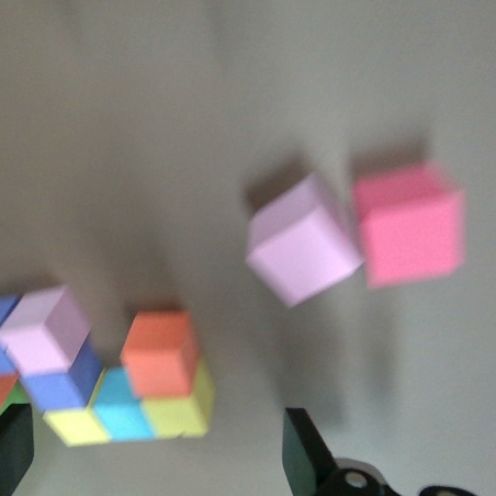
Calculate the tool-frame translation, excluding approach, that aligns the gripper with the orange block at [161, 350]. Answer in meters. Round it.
Shift 0.01 meters left and 0.04 meters down.
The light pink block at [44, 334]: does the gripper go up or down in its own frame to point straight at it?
You'd move down.
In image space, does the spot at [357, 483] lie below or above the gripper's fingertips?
In the image, the spot at [357, 483] is below the gripper's fingertips.
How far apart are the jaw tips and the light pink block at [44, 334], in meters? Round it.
0.29 meters away.
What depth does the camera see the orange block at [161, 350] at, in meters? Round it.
Estimated at 0.41 meters.
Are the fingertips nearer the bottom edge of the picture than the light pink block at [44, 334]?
Yes.
